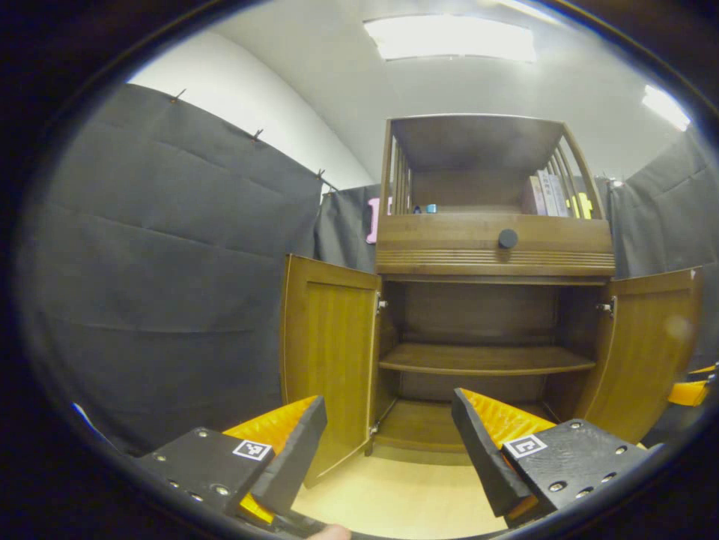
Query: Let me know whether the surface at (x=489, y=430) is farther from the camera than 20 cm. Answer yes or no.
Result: no
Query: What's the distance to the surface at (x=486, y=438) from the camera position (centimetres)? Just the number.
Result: 7.4
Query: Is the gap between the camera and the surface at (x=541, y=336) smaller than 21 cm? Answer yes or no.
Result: no
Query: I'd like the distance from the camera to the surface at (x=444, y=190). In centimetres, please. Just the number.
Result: 55.9
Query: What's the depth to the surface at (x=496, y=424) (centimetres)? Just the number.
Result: 8.2
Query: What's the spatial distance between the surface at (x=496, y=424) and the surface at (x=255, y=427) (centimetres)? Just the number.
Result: 12.5
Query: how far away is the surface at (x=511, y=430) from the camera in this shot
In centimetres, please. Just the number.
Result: 7.3
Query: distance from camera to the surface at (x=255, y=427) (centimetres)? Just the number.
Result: 9.0
